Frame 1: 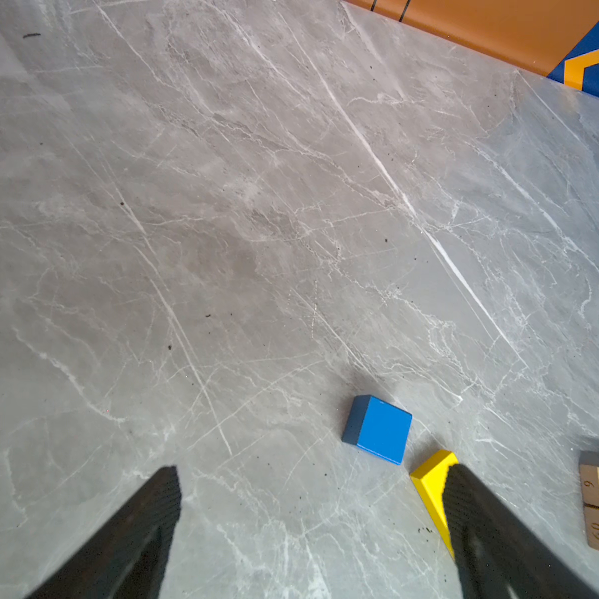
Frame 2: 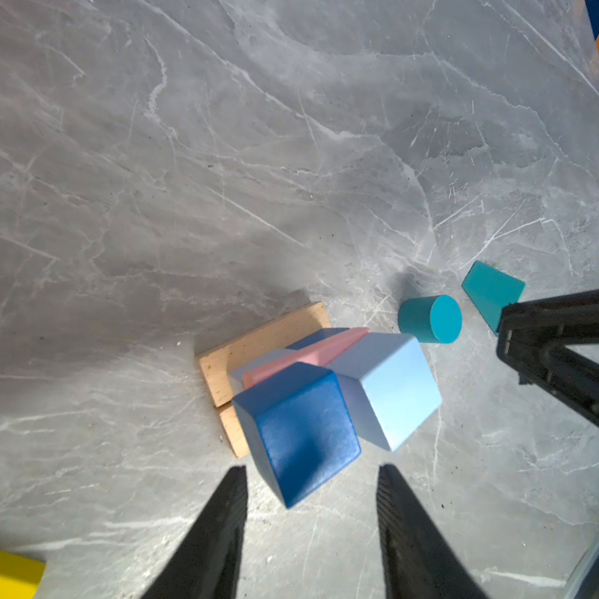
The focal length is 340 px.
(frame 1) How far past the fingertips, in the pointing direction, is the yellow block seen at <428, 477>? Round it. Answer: 8 centimetres
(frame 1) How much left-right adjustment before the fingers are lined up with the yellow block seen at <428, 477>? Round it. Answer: 8 centimetres to the right
